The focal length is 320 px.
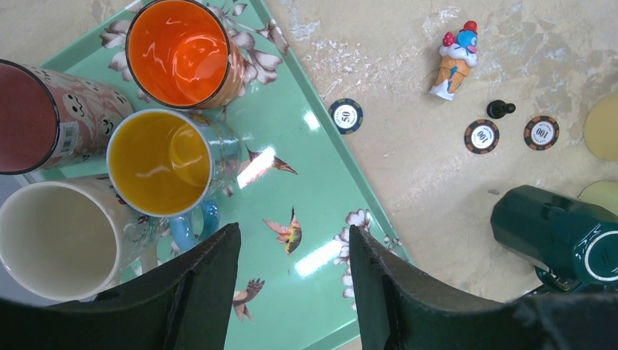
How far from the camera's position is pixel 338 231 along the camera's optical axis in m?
0.379

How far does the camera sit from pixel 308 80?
0.338m

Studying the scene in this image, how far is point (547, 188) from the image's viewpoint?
37.7cm

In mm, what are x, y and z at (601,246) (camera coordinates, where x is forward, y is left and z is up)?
(271, -253, -61)

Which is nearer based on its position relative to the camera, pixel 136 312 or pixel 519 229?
pixel 136 312

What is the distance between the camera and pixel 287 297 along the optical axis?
1.284 ft

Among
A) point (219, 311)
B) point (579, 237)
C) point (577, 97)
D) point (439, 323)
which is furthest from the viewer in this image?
point (577, 97)

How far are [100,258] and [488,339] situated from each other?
0.305 m

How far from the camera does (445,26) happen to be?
0.349m

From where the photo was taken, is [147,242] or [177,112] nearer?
[177,112]

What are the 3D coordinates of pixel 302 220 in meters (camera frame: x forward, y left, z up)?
(0.377, 0.008, -0.053)

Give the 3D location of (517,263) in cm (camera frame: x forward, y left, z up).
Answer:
(39.1, -26.0, -11.0)

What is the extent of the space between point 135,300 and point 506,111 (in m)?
0.379

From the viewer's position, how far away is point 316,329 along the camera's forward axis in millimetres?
399

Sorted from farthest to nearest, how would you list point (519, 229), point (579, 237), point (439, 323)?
point (519, 229) > point (579, 237) > point (439, 323)

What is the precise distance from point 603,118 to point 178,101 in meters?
0.458

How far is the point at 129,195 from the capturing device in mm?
252

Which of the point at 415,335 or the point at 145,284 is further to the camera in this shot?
the point at 145,284

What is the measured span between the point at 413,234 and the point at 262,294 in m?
0.199

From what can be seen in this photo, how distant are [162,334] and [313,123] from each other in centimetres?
30.9

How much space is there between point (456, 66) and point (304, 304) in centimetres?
31.9

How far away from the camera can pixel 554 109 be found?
36.3 centimetres

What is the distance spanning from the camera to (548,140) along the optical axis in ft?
1.198
